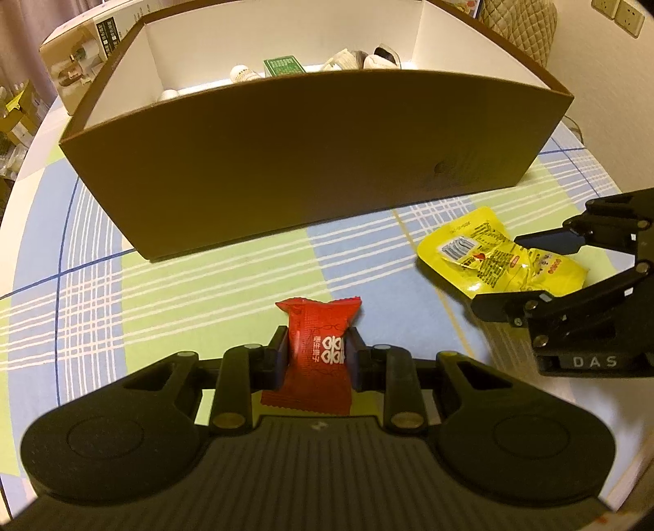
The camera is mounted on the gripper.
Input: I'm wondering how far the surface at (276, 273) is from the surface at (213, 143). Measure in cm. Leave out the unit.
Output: 9.9
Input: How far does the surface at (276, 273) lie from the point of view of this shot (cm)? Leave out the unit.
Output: 20.5
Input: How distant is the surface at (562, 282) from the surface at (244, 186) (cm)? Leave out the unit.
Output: 19.4
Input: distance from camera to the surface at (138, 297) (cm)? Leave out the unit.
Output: 19.1
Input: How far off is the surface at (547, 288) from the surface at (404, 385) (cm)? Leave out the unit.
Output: 12.5
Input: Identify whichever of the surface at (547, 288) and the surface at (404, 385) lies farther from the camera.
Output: surface at (547, 288)
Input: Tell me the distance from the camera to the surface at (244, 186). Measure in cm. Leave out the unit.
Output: 16.8
